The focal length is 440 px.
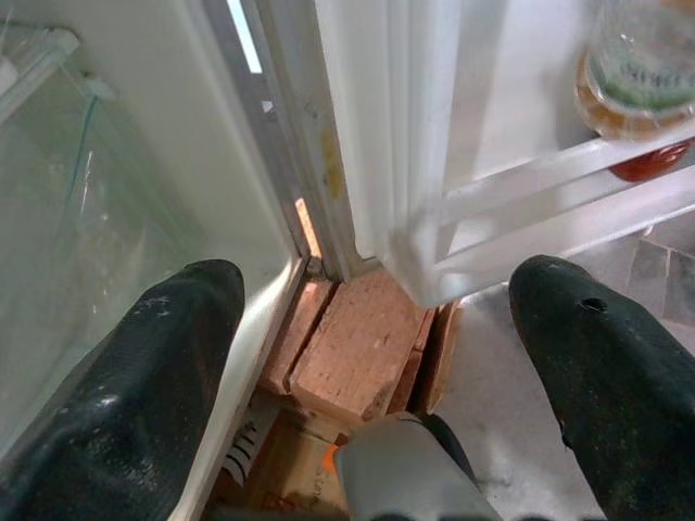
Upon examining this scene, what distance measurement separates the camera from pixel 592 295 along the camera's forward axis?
74mm

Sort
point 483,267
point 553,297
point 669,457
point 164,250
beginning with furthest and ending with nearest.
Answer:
point 164,250 → point 483,267 → point 553,297 → point 669,457

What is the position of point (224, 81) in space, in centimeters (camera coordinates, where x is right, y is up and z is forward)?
(-7.1, 9.9, 24.7)

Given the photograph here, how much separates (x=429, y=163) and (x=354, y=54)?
0.197 feet

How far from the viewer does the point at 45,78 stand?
9.34 inches

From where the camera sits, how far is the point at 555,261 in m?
0.092

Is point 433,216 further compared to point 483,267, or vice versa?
point 483,267

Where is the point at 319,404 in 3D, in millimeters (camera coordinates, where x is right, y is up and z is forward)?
(-30, -141, 430)

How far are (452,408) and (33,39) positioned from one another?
0.556m

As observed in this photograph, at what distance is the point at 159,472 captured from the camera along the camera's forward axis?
0.063 m

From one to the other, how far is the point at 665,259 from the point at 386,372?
1.678 ft

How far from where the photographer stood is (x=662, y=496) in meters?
0.062

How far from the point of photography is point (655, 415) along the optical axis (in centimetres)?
5.9

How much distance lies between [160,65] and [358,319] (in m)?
0.283

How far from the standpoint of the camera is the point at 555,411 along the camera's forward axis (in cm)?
8.6

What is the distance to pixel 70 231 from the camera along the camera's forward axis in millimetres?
288

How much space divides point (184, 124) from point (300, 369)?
0.241 m

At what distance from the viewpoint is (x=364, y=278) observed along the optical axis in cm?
45.8

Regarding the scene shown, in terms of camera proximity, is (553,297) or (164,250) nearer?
(553,297)

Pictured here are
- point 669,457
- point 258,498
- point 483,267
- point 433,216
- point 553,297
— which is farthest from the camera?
point 258,498

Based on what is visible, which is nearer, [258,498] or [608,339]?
[608,339]

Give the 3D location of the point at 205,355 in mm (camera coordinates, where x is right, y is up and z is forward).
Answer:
(-24, -16, 74)

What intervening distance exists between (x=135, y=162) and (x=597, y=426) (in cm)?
33.0
